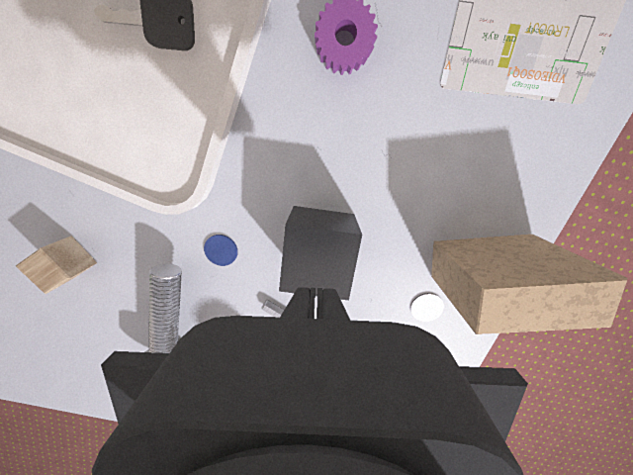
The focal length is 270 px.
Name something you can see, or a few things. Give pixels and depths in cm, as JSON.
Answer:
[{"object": "coin", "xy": [221, 249], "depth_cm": 19.8}, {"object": "bolt", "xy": [164, 307], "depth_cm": 18.7}, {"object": "card", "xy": [529, 47], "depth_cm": 15.1}, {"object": "cube", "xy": [319, 250], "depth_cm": 15.2}, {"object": "box", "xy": [524, 285], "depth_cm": 13.2}, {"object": "gear", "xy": [349, 22], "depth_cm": 14.0}]

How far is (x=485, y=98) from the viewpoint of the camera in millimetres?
161

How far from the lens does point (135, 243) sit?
0.656 feet

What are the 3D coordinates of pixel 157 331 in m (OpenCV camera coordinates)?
(-0.113, 0.066, 0.192)

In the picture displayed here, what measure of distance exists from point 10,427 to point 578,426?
315.0 centimetres

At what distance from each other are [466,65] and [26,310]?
0.368 meters

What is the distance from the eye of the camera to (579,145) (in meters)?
0.169

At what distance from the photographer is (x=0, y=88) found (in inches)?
6.43

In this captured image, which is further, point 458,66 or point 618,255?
point 618,255

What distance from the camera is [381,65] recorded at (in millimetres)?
157

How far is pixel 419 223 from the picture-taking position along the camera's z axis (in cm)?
18.9

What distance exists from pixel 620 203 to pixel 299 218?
1450mm

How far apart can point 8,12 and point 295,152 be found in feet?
0.569

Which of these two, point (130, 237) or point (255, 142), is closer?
point (255, 142)

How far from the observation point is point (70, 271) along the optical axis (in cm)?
18.5

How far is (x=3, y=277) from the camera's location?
0.700 feet

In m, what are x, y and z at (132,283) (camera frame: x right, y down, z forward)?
(-0.144, 0.036, 0.212)

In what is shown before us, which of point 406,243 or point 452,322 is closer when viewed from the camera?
point 406,243
